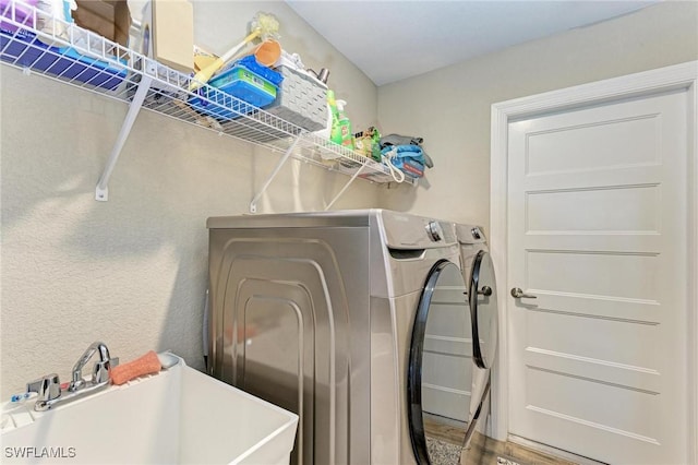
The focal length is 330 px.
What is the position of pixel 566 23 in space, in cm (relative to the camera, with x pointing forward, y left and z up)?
(207, -137, 131)

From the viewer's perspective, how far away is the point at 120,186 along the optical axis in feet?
3.73

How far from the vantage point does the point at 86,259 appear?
1050mm

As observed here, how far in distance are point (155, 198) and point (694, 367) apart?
110 inches

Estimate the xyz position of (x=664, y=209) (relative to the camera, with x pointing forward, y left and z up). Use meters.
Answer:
(1.88, -1.81, 0.13)

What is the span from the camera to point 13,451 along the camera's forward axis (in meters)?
0.76

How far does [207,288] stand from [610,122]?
98.4 inches

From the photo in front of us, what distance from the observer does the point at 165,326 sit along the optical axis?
1.26 meters

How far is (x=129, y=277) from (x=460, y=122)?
2321mm

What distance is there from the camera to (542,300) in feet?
7.28

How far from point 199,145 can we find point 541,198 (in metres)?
2.13

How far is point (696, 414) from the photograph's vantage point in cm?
176

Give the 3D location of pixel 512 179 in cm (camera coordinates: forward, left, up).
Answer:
(234, -116, 38)

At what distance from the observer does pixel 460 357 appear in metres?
1.27

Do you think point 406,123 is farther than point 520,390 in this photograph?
Yes

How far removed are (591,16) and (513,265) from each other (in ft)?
5.28

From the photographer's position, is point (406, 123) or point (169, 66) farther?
point (406, 123)

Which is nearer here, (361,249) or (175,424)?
(361,249)

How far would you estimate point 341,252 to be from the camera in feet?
3.06

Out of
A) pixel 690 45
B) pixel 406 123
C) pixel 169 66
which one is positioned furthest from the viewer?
pixel 406 123

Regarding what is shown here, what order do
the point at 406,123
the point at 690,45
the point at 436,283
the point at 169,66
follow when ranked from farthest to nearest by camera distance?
the point at 406,123, the point at 690,45, the point at 436,283, the point at 169,66

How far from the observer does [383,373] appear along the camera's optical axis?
876mm

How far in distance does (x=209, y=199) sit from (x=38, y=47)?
75 cm
